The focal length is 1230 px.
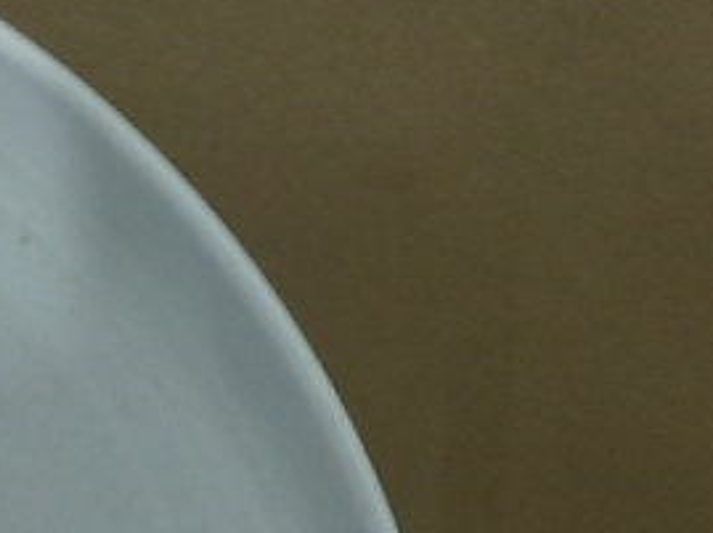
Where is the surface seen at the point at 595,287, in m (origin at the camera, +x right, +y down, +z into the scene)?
(0.032, 0.003, 0.168)

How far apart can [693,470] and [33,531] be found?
0.090m

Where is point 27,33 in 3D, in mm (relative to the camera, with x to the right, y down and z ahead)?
(-45, -32, 164)

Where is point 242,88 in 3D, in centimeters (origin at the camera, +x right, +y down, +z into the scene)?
(-1.5, -2.4, 16.5)

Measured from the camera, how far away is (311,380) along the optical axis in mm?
140

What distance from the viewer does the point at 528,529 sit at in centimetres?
17.2

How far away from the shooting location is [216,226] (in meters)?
0.141

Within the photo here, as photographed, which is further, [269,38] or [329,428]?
[269,38]

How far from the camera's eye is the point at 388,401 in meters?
0.170

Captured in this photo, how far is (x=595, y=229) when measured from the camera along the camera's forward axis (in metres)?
0.167

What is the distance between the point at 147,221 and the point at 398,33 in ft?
0.145

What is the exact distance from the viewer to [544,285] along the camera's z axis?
16.8cm

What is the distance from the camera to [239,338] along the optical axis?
0.477 feet

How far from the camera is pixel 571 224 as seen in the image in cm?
16.7

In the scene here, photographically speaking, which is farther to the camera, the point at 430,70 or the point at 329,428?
the point at 430,70

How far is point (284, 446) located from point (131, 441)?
0.96 inches

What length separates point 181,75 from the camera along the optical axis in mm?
164

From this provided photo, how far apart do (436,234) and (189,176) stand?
0.113 feet

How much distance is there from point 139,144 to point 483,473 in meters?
0.067

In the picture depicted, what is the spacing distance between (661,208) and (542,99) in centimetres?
2.2
